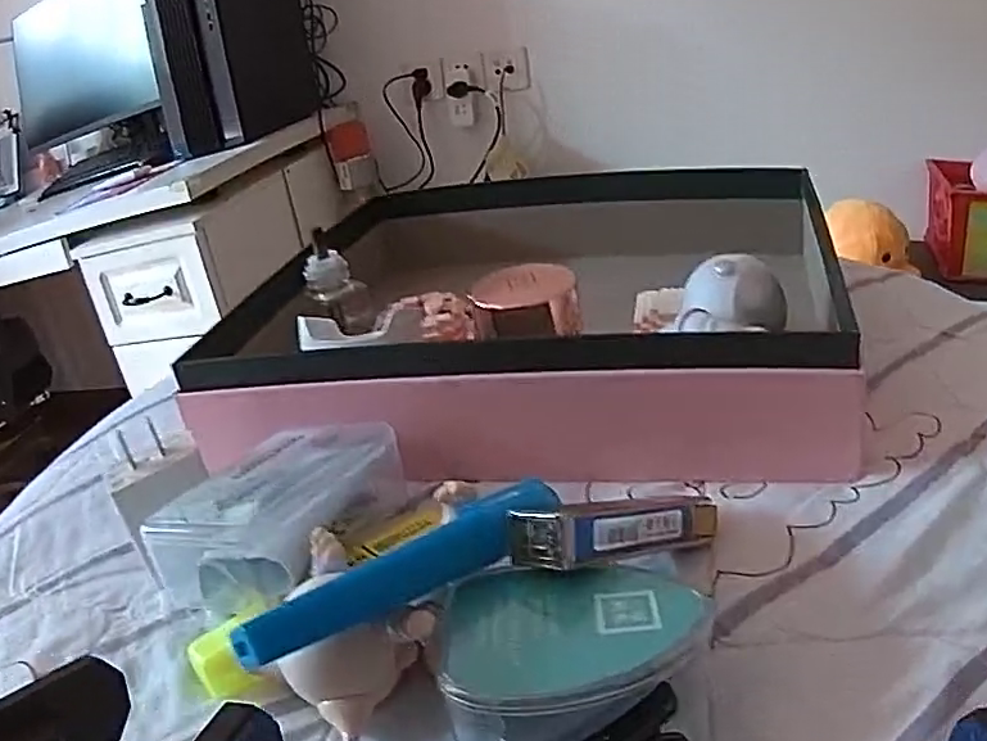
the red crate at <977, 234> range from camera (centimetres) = 114
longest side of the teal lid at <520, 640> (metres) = 0.06
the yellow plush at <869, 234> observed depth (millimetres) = 1112
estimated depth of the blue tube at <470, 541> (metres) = 0.21
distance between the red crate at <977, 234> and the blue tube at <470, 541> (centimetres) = 121
